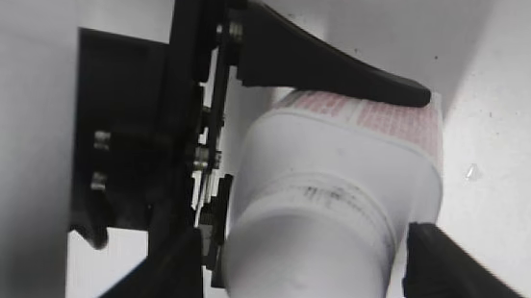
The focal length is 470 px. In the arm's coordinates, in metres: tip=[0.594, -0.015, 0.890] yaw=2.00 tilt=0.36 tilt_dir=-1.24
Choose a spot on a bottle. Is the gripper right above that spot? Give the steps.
Bottle: pixel (339, 171)
Where the gripper would land: (305, 260)
Gap right in the picture ≈ 0.009 m
Gap up in the picture ≈ 0.026 m
Picture right, in the arm's axes = (cos(yaw), sin(yaw)) = (cos(2.00), sin(2.00)) = (-0.416, 0.909)
Picture up, in the arm's axes = (-sin(yaw), cos(yaw)) = (-0.909, -0.416)
Move = gap right · picture right + gap up · picture up = 0.009 · (-0.416, 0.909) + 0.026 · (-0.909, -0.416) = (-0.027, -0.003) m
Target = tip + move = (0.594, -0.015) + (-0.027, -0.003) = (0.567, -0.018) m
Length of the move = √((-0.027)² + (-0.003)²) = 0.027 m
Lined up (within 0.02 m)? 0.027 ≥ 0.02, so no
